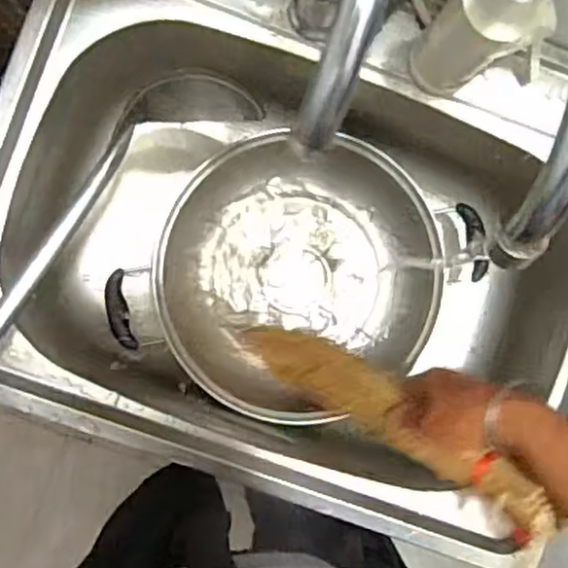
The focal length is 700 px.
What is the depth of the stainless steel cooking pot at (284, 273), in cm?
68.7
